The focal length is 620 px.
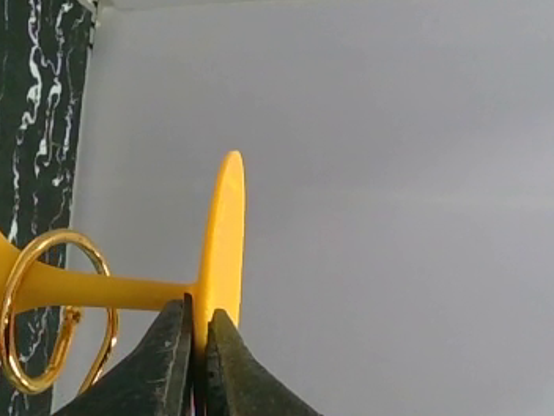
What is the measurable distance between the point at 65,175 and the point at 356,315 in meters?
0.386

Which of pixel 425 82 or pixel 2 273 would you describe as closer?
pixel 2 273

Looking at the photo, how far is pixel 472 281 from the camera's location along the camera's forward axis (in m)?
0.670

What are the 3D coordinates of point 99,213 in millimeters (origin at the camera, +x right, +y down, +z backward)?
(-234, 7, -796)

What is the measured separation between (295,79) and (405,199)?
0.200 m

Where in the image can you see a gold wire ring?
[52, 308]

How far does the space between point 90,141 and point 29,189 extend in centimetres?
15.3

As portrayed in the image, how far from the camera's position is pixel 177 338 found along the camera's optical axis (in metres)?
0.115

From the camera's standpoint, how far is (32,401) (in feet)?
2.245

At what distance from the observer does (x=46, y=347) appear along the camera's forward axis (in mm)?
711

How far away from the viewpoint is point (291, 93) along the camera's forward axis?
76.5cm

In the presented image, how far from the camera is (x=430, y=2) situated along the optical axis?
748 mm

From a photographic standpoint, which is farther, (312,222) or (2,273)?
(312,222)

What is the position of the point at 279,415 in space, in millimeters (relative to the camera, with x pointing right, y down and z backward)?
(0, 28, -82)

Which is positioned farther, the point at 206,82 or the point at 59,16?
the point at 206,82

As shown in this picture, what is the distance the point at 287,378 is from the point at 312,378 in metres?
0.029

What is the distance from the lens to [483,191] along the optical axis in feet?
2.251

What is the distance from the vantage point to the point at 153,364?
10.0 cm
